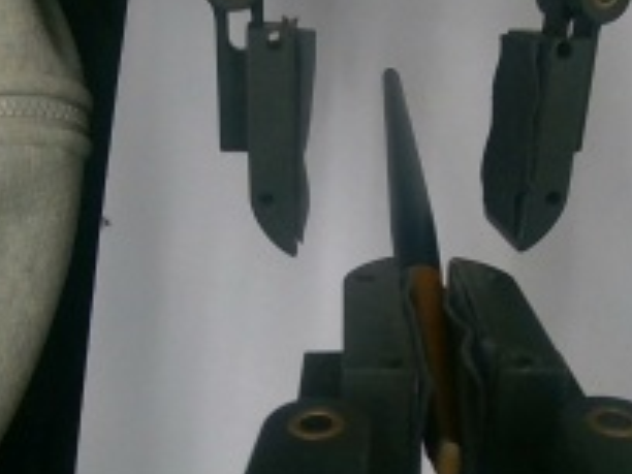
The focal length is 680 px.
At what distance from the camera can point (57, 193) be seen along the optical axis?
27.0 centimetres

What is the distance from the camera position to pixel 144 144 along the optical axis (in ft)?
0.780

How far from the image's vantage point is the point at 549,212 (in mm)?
132

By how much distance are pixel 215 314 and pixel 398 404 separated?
0.520ft

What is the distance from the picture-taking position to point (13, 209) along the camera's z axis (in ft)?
0.864

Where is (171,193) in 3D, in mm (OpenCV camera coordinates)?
(-48, -15, 235)

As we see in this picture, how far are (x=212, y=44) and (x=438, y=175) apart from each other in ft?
0.301

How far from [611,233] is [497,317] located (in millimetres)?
165

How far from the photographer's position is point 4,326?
26.2 cm

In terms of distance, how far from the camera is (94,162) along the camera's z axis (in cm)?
29.8

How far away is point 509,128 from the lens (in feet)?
0.448

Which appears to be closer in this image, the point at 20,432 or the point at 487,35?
the point at 487,35

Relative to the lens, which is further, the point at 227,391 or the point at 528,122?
the point at 227,391

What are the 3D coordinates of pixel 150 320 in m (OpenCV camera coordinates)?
(-0.055, 0.028, 0.228)

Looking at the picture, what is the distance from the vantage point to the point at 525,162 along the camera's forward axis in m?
0.129

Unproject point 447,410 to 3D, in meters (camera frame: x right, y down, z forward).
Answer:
(0.017, 0.022, 0.083)

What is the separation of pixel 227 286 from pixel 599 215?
0.131 m

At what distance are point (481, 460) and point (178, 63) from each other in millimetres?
200

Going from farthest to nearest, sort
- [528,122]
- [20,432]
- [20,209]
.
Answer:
1. [20,432]
2. [20,209]
3. [528,122]

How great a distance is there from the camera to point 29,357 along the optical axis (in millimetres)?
268

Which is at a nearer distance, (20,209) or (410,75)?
(410,75)

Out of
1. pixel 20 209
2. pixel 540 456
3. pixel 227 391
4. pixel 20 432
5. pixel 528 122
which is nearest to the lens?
pixel 540 456

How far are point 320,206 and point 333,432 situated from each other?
0.550 feet
